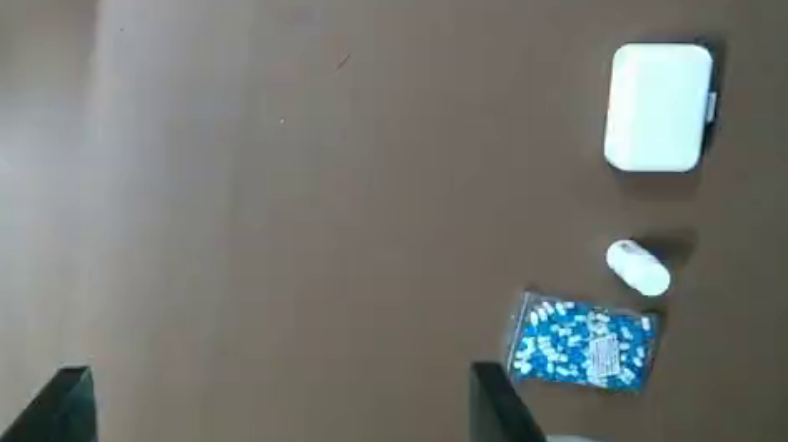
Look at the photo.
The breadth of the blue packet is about 81 mm.
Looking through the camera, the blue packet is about 611 mm away.
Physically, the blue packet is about 138 mm in length.
